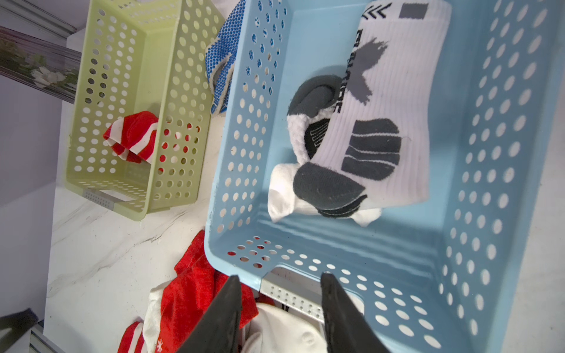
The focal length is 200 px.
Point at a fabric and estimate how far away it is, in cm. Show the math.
Position in the image: (130, 135)
Edges: (126, 160), (132, 115)
Size in pixels = sqrt((132 - 126)^2 + (160 - 115)^2) = 45 px
Real size: about 7.4 cm
Depth = focal length * real size / size in pixels = 200 * 7.4 / 45 = 32.9 cm
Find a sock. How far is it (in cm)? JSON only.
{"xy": [371, 157], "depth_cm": 15.9}
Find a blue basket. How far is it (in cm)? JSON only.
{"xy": [430, 267], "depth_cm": 18.7}
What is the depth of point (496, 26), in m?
0.16
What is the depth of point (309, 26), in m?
0.24
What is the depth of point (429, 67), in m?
0.18
